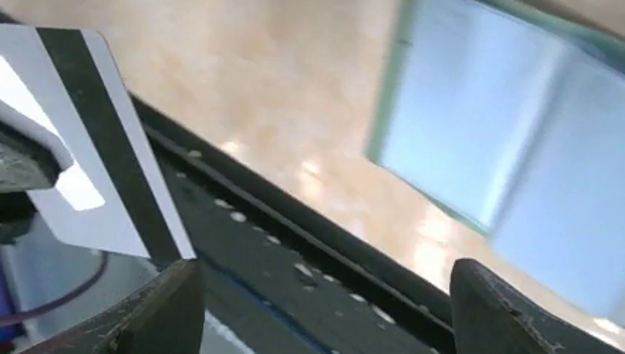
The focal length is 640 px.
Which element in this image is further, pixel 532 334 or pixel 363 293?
pixel 363 293

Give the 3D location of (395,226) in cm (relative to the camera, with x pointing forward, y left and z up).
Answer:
(32.6, -4.3, -2.5)

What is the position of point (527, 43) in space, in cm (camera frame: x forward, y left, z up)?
(22.8, -7.9, 4.9)

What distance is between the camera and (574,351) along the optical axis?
8.7 cm

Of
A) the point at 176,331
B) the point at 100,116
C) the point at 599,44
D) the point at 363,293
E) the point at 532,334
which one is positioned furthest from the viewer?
the point at 363,293

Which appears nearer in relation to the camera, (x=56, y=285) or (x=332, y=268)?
(x=332, y=268)

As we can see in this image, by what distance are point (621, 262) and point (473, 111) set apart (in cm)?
8.1

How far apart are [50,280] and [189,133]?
1.477ft

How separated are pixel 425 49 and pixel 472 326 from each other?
6.20 inches

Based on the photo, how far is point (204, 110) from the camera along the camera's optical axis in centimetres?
41.7

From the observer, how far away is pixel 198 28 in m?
0.387

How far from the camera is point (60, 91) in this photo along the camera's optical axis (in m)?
0.167

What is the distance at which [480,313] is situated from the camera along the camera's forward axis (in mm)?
119

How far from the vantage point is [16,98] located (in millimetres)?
176

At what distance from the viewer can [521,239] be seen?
255 millimetres

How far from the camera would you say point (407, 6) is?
0.269 metres

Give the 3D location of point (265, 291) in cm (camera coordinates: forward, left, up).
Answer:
(44.2, 3.2, -8.0)

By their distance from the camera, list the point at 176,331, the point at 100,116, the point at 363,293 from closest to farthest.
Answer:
the point at 176,331, the point at 100,116, the point at 363,293

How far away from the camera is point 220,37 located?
37.5cm

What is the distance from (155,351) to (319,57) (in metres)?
0.234

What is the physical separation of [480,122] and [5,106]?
0.171 metres

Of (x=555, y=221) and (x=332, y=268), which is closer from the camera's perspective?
(x=555, y=221)
